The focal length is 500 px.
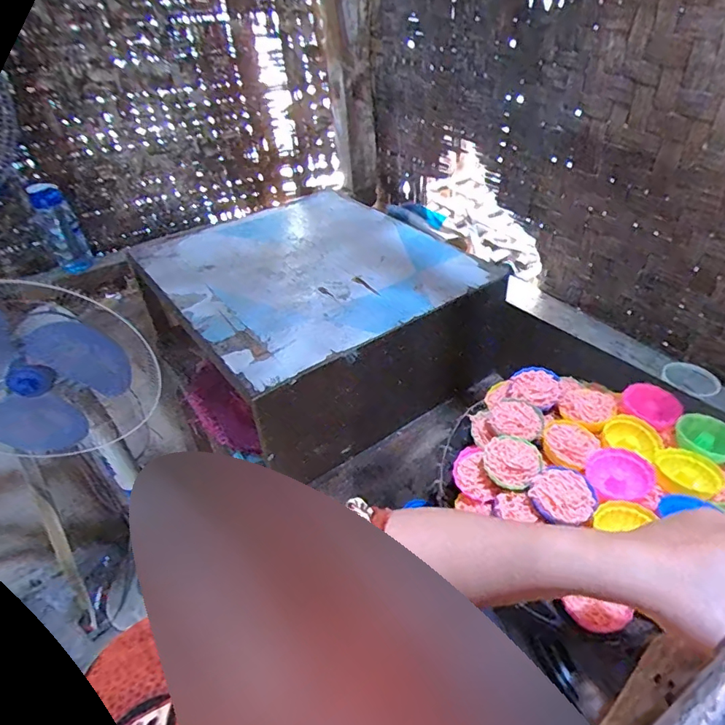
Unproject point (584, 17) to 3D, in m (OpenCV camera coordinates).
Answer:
(0.364, -0.565, 0.812)

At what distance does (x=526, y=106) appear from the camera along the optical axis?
39.09 inches

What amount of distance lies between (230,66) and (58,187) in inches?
19.84

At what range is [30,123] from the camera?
97.3cm

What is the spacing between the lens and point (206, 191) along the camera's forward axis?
1.325 meters

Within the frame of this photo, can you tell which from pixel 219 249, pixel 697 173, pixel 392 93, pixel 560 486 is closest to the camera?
pixel 560 486

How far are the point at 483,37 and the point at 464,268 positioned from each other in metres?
0.496

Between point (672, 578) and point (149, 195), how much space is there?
1.337 m

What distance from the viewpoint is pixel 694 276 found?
82.8 cm

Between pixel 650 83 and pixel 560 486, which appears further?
pixel 650 83

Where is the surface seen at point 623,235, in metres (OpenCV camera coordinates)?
(0.480, -0.234, 0.912)

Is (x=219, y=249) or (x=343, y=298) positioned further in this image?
(x=219, y=249)

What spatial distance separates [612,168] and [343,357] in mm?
601

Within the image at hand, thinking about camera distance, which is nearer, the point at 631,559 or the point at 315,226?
the point at 631,559

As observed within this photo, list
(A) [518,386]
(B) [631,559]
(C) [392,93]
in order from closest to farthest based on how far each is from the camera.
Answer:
(B) [631,559]
(A) [518,386]
(C) [392,93]

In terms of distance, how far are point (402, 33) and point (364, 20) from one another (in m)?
0.116

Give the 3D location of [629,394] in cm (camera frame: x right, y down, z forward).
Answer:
(31.7, 3.8, 58.7)

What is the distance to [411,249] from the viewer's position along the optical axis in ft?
3.282

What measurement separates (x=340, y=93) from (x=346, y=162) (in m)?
0.205

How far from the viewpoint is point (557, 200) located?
3.365 ft

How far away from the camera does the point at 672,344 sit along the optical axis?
922 millimetres

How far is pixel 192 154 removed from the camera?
1259mm

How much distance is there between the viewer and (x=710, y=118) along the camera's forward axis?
70.5cm
